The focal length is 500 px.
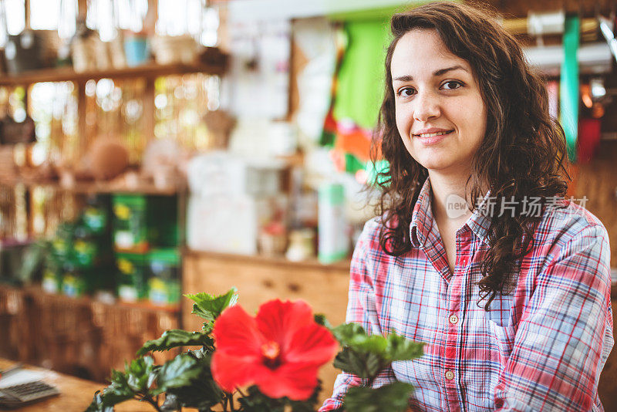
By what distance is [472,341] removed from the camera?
1.02 meters

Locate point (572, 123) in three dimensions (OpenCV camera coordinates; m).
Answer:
(1.03, -0.32, 1.96)

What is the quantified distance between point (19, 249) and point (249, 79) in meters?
1.96

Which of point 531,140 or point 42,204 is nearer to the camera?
point 531,140

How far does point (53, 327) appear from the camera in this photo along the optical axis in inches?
139

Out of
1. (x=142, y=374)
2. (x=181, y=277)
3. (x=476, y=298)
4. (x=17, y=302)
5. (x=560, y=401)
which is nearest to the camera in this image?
(x=142, y=374)

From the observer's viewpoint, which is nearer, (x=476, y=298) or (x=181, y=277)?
(x=476, y=298)

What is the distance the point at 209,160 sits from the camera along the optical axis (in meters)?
2.51

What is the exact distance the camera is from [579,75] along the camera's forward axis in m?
2.08

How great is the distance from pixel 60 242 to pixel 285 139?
1.54m

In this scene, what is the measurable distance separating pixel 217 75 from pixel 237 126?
0.33 m

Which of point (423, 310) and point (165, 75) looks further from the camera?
point (165, 75)

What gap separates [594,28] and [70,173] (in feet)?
9.36

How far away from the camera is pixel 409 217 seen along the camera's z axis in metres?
1.23

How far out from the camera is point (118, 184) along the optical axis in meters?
2.88

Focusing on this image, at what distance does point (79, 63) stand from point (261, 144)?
4.20ft

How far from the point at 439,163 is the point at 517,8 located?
1562mm

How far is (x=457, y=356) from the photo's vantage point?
1023 millimetres

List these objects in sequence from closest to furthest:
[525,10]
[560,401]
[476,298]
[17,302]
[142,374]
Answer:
1. [142,374]
2. [560,401]
3. [476,298]
4. [525,10]
5. [17,302]

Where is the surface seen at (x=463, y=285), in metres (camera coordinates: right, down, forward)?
(0.32, 0.17, 1.05)

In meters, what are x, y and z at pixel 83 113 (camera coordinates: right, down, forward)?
(-1.56, -0.64, 3.48)

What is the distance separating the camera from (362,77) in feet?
8.05

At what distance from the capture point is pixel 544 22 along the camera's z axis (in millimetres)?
2049
